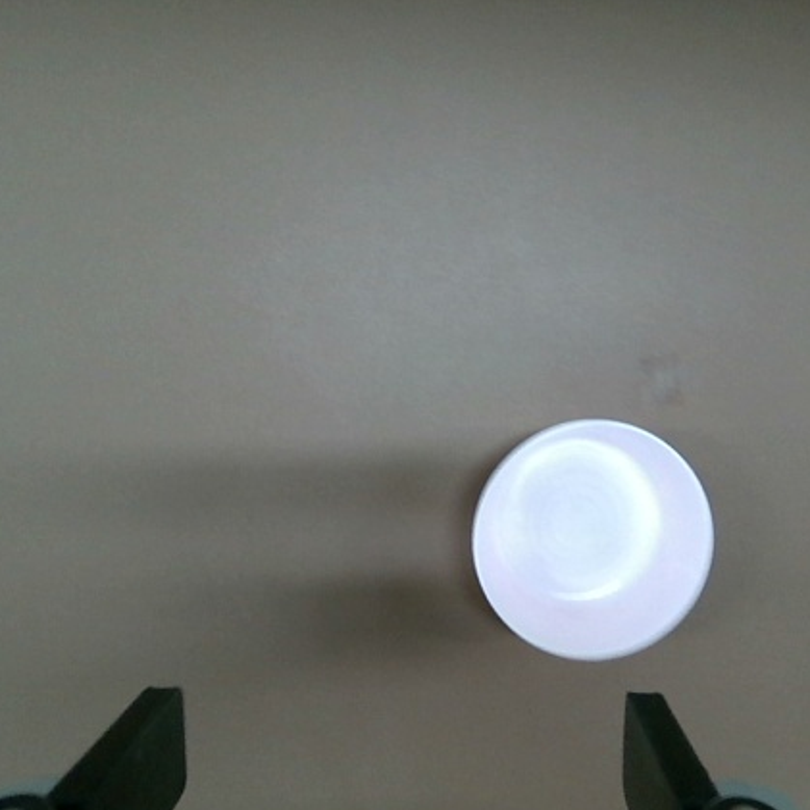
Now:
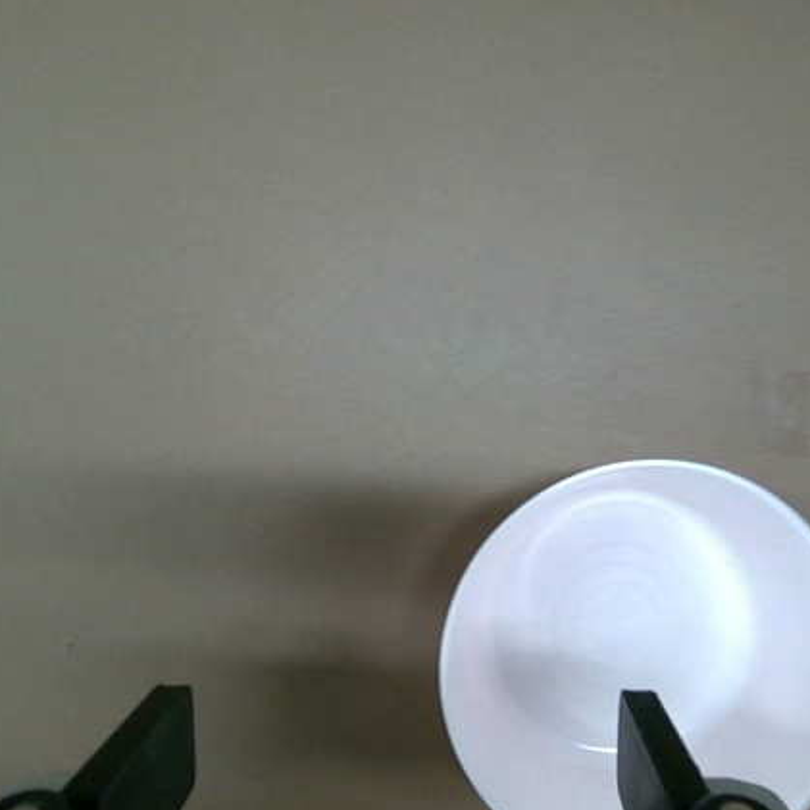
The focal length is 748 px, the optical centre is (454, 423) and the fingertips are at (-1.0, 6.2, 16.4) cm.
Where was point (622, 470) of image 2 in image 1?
[566, 427]
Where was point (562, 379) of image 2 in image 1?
[523, 373]
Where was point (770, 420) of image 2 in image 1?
[658, 385]
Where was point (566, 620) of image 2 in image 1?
[545, 521]
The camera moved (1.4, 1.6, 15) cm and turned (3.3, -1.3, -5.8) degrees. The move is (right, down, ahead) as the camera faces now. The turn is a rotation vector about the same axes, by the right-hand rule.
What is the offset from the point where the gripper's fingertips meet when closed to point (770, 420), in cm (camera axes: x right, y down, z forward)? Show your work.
In image 1: (658, 385)
Lens distortion: small
Corrected for the turn = (658, 385) rotated by (-3.3, 1.3, 5.8) degrees = (677, 450)
Shift in x = 677 - 770 = -93 px
Pixels from centre = 677 - 454 = 223 px
Depth = (focal length * move right - pixels from centre * move ahead) / shift = (748 * 1.4 - 223 * 15) / (-93) = (1047.2 - 3345) / (-93) = -2297.8 / (-93) = 24.7 cm
Right of the camera = (x - centre x) * depth / focal length = (770 - 454) * 24.7 / 748 = 10.4 cm
Down from the camera = (y - centre y) * depth / focal length = (420 - 423) * 24.7 / 748 = -0.1 cm
Offset = (right, down, depth) - fingertips = (10.4, -0.1, 24.7) - (-1.0, 6.2, 16.4) = (11.4, -6.3, 8.3) cm
Is that point where the fingertips would close? no
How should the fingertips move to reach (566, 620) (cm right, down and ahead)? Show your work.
In image 1: (545, 521)
Lens distortion: small
Corrected for the turn = (545, 521) rotated by (-3.3, 1.3, 5.8) degrees = (551, 575)
Shift in y = 575 - 620 = -45 px
Pixels from centre = 575 - 423 = 152 px
Depth = (focal length * move down - pixels from centre * move ahead) / shift = (748 * 1.6 - 152 * 15) / (-45) = (1196.8 - 2280) / (-45) = -1083.2 / (-45) = 24.1 cm
Right of the camera = (x - centre x) * depth / focal length = (566 - 454) * 24.1 / 748 = 3.6 cm
Down from the camera = (y - centre y) * depth / focal length = (620 - 423) * 24.1 / 748 = 6.3 cm
Offset = (right, down, depth) - fingertips = (3.6, 6.3, 24.1) - (-1.0, 6.2, 16.4) = (4.6, 0.1, 7.7) cm
Is that point where the fingertips would close? no
